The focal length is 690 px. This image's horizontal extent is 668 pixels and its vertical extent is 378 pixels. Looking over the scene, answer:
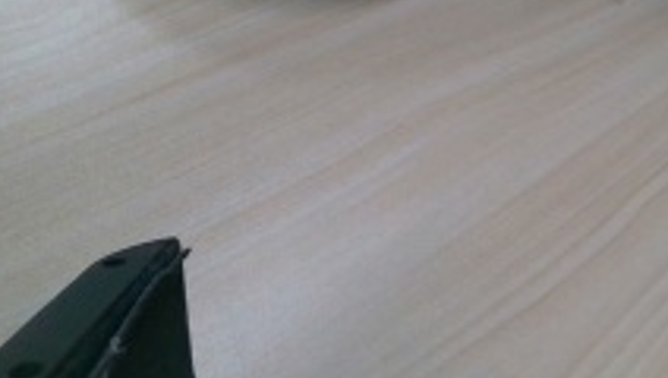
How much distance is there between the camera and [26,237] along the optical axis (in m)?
0.161

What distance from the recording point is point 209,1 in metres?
0.221

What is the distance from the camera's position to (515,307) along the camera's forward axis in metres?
0.176

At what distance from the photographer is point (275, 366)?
0.504 ft

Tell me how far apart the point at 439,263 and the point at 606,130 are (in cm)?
8.7

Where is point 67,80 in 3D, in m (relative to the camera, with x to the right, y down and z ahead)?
(-0.072, -0.029, 0.191)

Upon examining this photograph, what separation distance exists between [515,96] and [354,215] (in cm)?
7.8

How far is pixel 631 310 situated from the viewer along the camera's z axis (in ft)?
0.599

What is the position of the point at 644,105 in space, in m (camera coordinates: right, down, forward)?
(0.110, -0.029, 0.237)

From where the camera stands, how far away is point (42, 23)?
0.202 meters

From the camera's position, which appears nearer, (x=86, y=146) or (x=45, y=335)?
(x=45, y=335)

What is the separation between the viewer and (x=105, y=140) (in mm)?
182

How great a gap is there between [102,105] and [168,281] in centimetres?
11.0

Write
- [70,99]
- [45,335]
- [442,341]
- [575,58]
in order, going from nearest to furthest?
1. [45,335]
2. [442,341]
3. [70,99]
4. [575,58]

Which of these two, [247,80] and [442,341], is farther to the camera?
[247,80]

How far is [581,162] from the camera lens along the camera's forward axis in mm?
213

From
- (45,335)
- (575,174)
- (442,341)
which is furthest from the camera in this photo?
(575,174)

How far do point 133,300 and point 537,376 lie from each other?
115mm

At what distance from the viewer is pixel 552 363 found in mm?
168

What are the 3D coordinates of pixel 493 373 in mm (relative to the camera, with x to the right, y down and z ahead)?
(39, 45, 163)

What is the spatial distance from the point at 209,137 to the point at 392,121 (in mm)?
54

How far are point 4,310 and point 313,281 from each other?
0.069 meters

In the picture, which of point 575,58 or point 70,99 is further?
point 575,58
